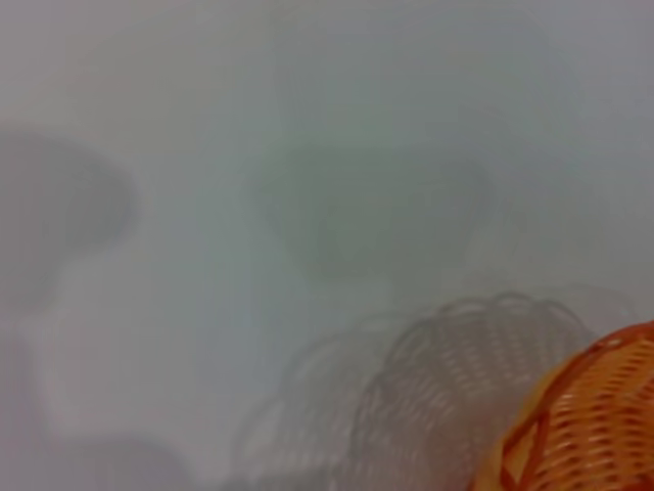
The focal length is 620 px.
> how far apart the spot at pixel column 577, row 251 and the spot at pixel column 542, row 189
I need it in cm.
3.6 centimeters
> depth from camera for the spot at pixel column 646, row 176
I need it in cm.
37.2 centimeters
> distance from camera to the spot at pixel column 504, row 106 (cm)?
31.2 centimeters
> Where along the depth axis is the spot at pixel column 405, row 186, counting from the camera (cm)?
26.2 centimeters
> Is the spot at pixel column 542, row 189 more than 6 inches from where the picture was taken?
yes
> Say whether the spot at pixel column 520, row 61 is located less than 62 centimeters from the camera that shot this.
yes
